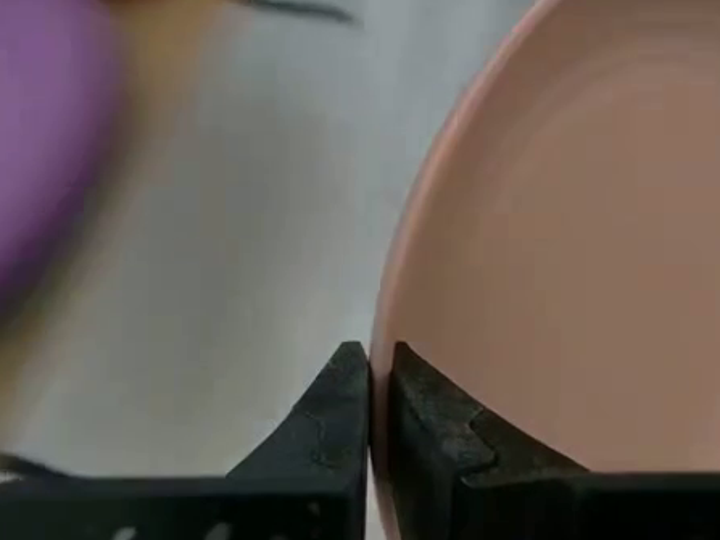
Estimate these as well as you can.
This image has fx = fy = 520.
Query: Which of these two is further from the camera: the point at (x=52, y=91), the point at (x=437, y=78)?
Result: point at (x=437, y=78)
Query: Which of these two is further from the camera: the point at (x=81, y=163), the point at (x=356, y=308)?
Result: point at (x=356, y=308)
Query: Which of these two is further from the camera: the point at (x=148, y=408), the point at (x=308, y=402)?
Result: point at (x=148, y=408)
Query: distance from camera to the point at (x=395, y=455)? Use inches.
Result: 3.4
